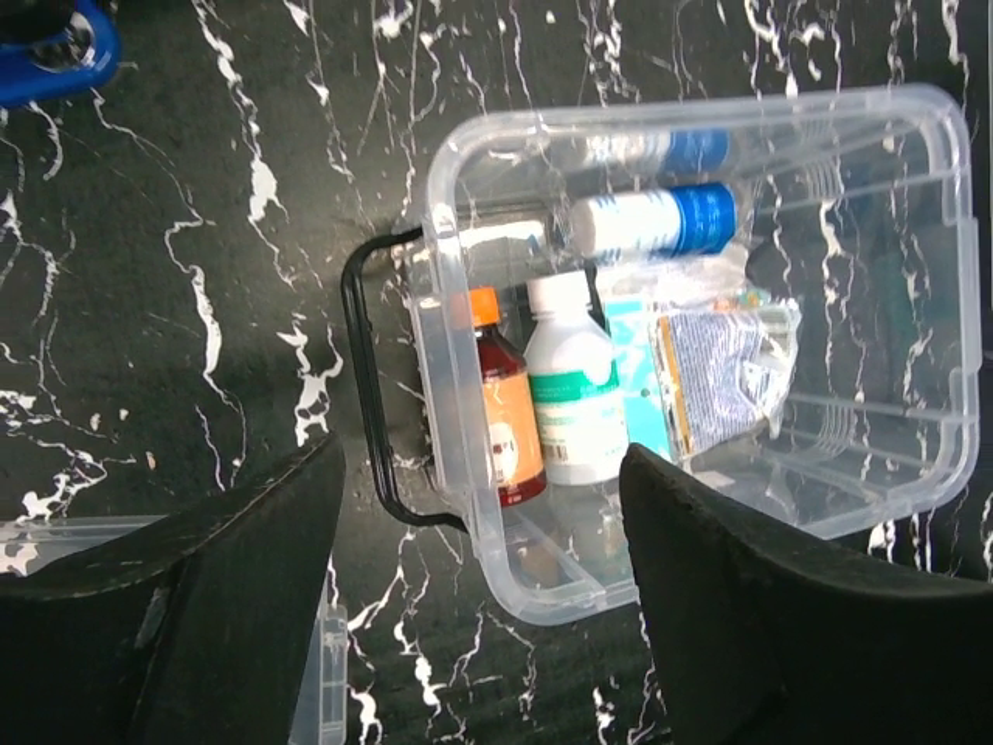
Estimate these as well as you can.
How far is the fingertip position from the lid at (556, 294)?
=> 15.3 centimeters
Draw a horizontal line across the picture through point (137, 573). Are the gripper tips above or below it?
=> above
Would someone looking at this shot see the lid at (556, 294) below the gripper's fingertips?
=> no
